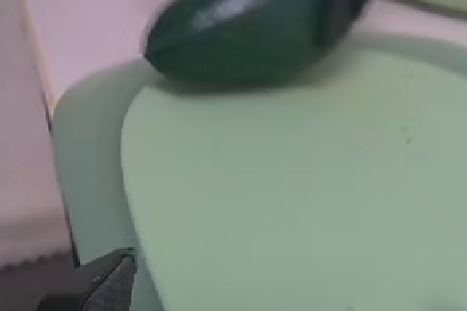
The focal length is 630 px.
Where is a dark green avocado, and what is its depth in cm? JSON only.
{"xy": [241, 26], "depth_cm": 24.5}
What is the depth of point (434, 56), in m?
0.307
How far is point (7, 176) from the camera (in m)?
1.163
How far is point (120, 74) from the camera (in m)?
0.272
